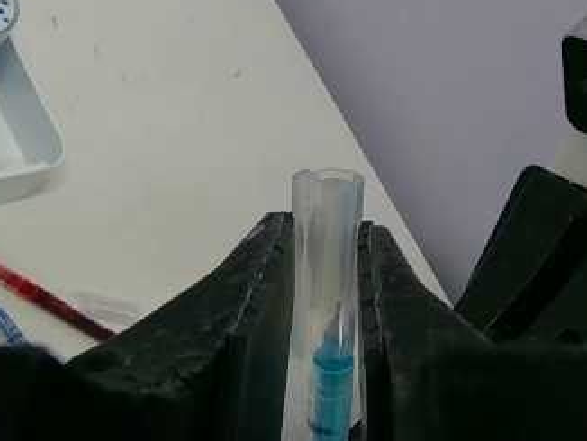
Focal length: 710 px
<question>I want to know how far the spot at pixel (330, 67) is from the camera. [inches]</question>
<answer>It's roughly 31.1 inches from the lens.</answer>
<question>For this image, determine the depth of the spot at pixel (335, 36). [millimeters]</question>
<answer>It's about 777 millimeters away.</answer>
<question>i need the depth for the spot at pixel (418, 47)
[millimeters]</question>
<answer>Around 726 millimeters.</answer>
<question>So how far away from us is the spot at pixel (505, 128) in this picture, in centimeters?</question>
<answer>That's 70.0 centimeters.</answer>
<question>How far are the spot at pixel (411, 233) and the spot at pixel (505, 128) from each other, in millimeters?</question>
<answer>Approximately 164 millimeters.</answer>
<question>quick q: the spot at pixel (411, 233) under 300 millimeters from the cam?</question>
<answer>no</answer>
